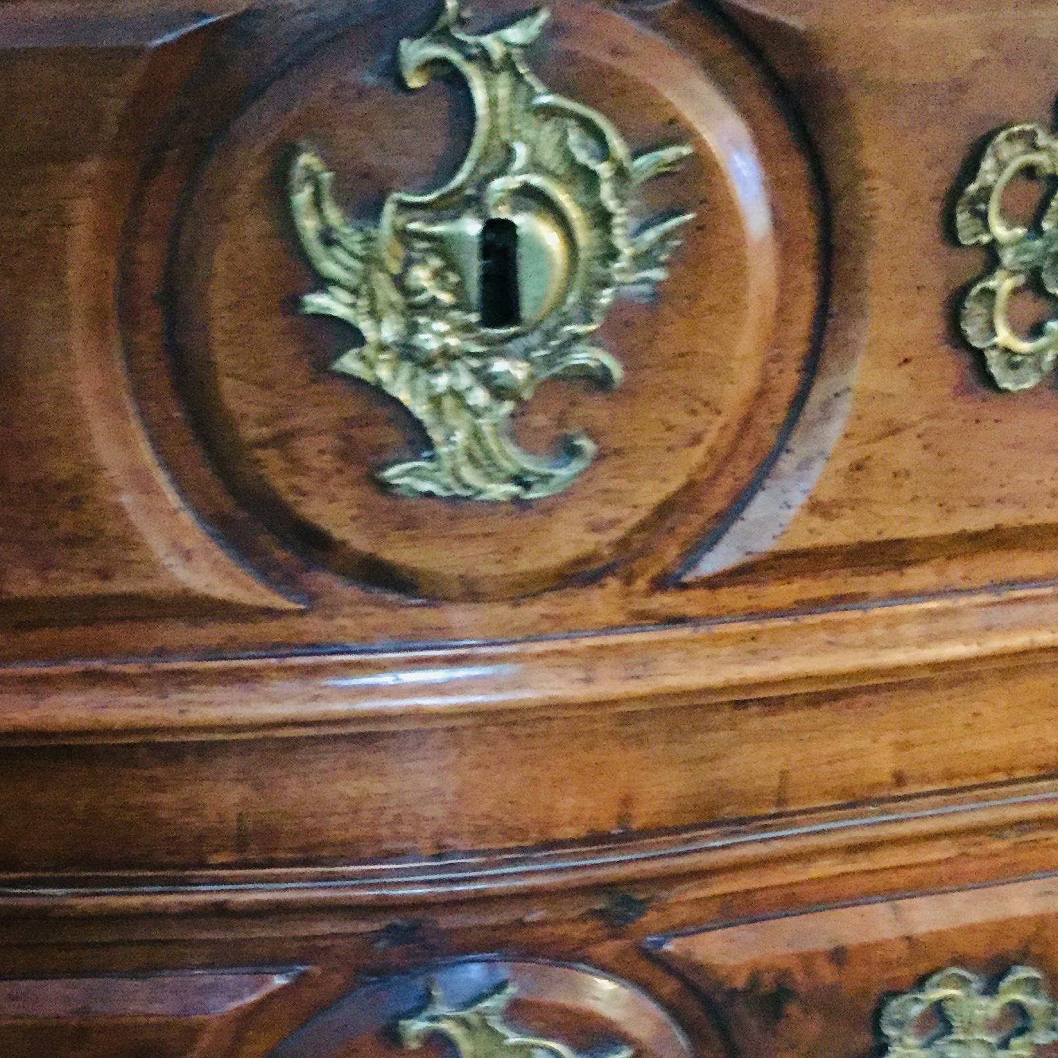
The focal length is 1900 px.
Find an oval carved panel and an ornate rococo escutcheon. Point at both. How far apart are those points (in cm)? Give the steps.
Oval carved panel: pixel (541, 274), depth ≈ 39.0 cm
Ornate rococo escutcheon: pixel (487, 266), depth ≈ 39.0 cm
Difference across the image ≈ 1.1 cm
Depth difference = 39.0 - 39.0 = 0.0 cm
Distance = sqrt(difference across the image^2 + depth difference^2) = sqrt(1.1^2 + 0.0^2) = 1.1 cm
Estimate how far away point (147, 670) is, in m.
0.412
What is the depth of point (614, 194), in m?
0.387
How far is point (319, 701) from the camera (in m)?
0.412
